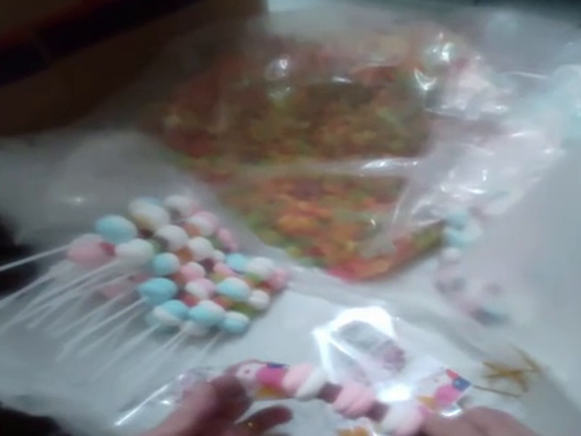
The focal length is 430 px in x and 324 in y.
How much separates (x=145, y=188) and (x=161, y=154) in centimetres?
8.4

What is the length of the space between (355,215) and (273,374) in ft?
0.883

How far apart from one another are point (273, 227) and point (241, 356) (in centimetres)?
18.6

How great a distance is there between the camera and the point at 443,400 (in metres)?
0.307

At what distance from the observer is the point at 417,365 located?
337mm

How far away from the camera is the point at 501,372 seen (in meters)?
0.322

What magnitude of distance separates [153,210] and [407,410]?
312 mm

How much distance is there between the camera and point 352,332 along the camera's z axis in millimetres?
379

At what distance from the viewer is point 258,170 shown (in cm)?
58.2

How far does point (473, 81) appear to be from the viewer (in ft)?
1.761

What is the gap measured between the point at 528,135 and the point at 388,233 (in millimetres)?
201

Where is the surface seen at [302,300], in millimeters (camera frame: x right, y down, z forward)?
(12, 110, 426)

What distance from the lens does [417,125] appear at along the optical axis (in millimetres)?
582

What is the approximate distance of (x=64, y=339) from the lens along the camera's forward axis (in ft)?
1.262

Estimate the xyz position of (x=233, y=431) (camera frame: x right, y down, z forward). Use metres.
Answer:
(-0.043, 0.201, 0.286)

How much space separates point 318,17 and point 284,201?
1.784 feet

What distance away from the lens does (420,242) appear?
1.430 feet

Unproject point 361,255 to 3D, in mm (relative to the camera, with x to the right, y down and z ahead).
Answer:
(71, 51, 427)
